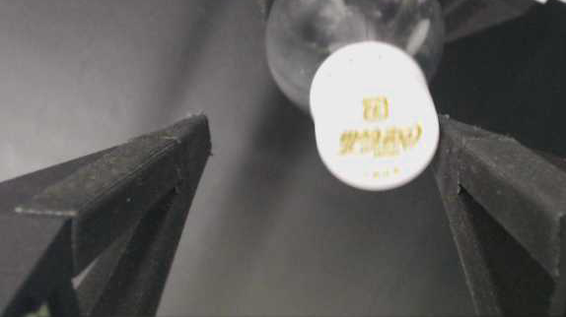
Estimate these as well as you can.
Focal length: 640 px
The width across the cap works out to 3.0 cm.
Relative to the camera, the cap sits at a depth of 15.8 cm.
From where the picture was taken, the bottle is about 20.1 cm away.
